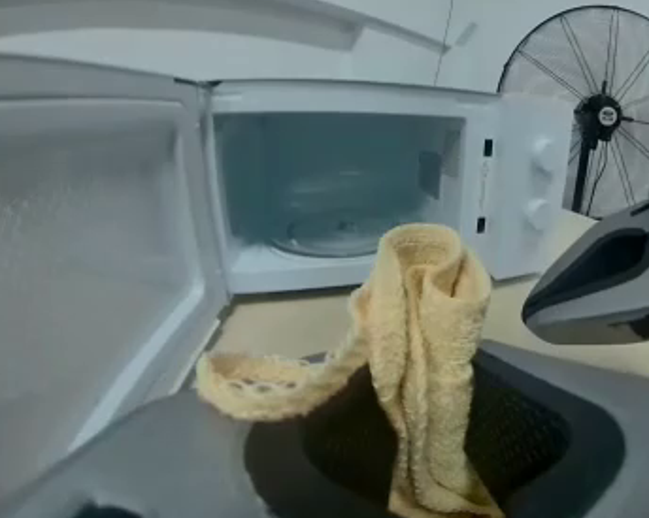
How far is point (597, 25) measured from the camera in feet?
1.355

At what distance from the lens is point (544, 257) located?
0.311 metres

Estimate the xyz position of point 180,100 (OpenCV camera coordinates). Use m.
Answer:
(-0.131, -0.125, 0.225)

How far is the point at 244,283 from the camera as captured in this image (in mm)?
354

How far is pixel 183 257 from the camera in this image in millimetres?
273

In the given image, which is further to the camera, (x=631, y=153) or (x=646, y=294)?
(x=631, y=153)

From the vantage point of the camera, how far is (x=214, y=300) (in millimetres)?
321

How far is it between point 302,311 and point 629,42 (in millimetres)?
1178

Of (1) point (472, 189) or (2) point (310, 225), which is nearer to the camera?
(1) point (472, 189)

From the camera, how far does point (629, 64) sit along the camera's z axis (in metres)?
0.413

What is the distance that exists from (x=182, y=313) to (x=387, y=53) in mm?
1485

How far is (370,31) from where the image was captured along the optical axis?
3.633 feet

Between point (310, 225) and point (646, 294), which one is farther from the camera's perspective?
point (310, 225)

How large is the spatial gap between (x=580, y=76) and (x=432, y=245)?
41.46 inches

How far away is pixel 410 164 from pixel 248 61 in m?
0.905

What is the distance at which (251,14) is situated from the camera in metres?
0.913

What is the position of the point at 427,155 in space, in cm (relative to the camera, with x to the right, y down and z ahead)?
(16.0, -16.8, 41.9)
